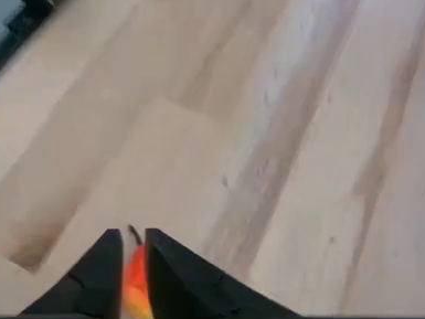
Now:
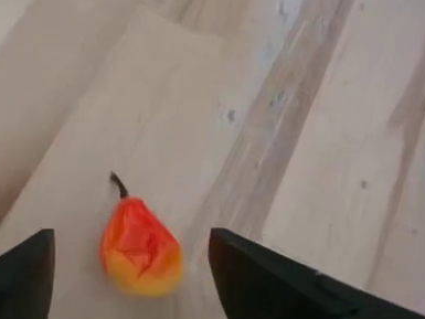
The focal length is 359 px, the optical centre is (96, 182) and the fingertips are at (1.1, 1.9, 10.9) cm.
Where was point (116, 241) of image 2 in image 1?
[134, 278]
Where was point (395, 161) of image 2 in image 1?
[357, 223]
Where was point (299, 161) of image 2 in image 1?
[279, 220]
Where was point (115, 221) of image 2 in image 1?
[133, 263]
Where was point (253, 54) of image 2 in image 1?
[243, 133]
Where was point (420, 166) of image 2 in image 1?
[377, 226]
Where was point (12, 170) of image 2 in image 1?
[51, 223]
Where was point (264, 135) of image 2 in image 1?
[251, 198]
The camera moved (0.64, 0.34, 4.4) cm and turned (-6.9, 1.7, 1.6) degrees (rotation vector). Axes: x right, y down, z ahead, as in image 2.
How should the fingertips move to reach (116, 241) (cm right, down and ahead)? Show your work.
Same point in image 1: (134, 278)
Lens distortion: small
With the camera's turn undone = (134, 278) rotated by (6.9, -1.7, -1.6) degrees = (124, 232)
Shift in y = 232 − 241 = -9 px, too small to triangulate
Depth by eye ≈ 12.4 cm
Right of the camera = (x − centre x) × depth ÷ focal length = (116 − 96) × 12.4 ÷ 359 = 0.7 cm
Down from the camera = (y − centre y) × depth ÷ focal length = (241 − 182) × 12.4 ÷ 359 = 2.0 cm
From the fingertips = (right, down, depth) − fingertips = (0.7, 2.0, 12.4) − (1.1, 1.9, 10.9) = (-0.4, 0.1, 1.5) cm
Is that point where the fingertips would close? maybe
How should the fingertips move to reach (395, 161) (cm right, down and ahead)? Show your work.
Same point in image 1: (357, 223)
Lens distortion: small
With the camera's turn undone = (357, 223) rotated by (6.9, -1.7, -1.6) degrees = (340, 172)
Shift in x = 340 − 395 = -55 px
Pixels from centre = 340 − 96 = 244 px
Depth = (focal length × move right − pixels from centre × move ahead) ÷ shift = (359 × 0.64 − 244 × 4.4) ÷ (-55) = (229.76 − 1073.6) ÷ (-55) = -843.84 ÷ (-55) = 15.3 cm
Right of the camera ≈ 12.9 cm
Down from the camera ≈ -0.9 cm
From the fingertips = (right, down, depth) − fingertips = (12.9, -0.9, 15.3) − (1.1, 1.9, 10.9) = (11.8, -2.8, 4.4) cm
Is that point where the fingertips would close? no
